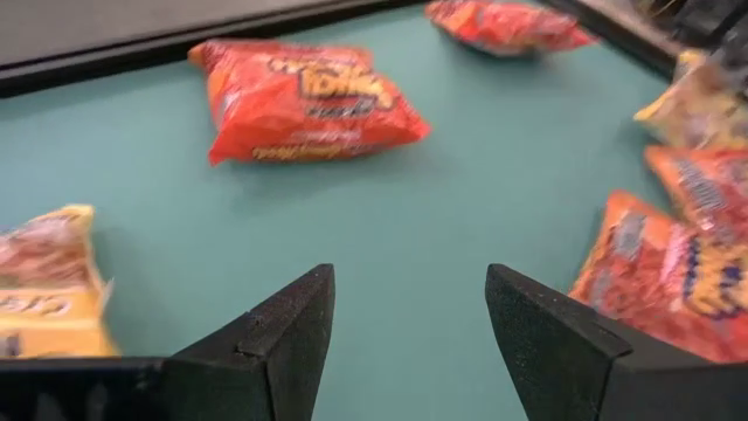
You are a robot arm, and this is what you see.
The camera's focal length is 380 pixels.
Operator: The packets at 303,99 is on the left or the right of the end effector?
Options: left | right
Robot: left
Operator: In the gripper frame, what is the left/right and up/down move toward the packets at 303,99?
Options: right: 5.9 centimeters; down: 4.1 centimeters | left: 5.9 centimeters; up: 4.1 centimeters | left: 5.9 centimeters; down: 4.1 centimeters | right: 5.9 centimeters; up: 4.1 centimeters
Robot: left: 5.9 centimeters; up: 4.1 centimeters
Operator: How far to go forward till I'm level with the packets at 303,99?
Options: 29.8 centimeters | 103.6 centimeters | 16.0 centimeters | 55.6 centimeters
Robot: 16.0 centimeters
